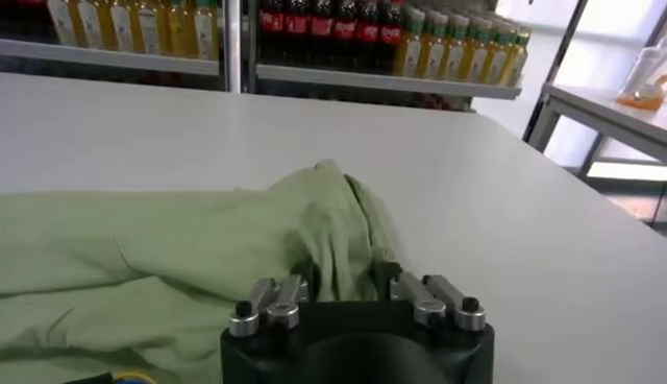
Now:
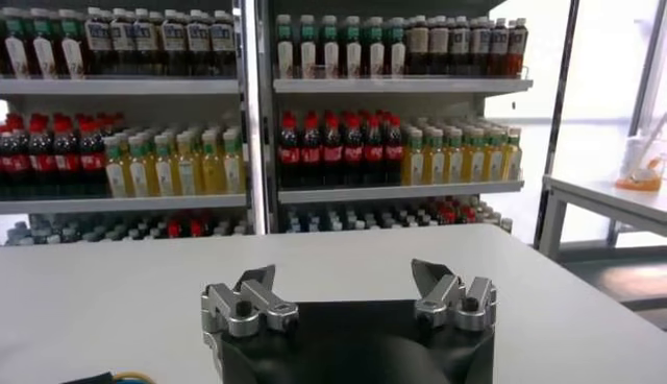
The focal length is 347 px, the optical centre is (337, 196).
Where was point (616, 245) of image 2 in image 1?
[588, 174]
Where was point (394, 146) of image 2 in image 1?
[391, 28]
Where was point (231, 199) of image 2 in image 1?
[202, 66]
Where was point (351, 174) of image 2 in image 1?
[339, 55]
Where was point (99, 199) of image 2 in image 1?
[42, 44]
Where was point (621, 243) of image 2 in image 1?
[594, 172]
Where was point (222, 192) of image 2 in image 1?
[192, 56]
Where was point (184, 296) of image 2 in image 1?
[129, 139]
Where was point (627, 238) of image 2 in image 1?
[601, 168]
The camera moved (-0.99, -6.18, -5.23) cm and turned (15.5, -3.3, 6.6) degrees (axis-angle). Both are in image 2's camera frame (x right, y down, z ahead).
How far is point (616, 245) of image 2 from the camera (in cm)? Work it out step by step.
Same point in image 1: (588, 174)
Lens distortion: small
With the camera's turn undone = (588, 174) rotated by (-15.5, 3.3, -6.6) degrees = (623, 238)
Disparity in x = 623 − 616 = 7 px, too small to triangulate
Depth ≈ 218.1 cm
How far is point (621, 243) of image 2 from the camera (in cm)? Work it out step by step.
Same point in image 1: (594, 172)
Lens distortion: small
With the camera's turn undone = (594, 172) rotated by (-15.5, 3.3, -6.6) degrees = (629, 235)
Disparity in x = 629 − 621 = 8 px, too small to triangulate
Depth ≈ 218.5 cm
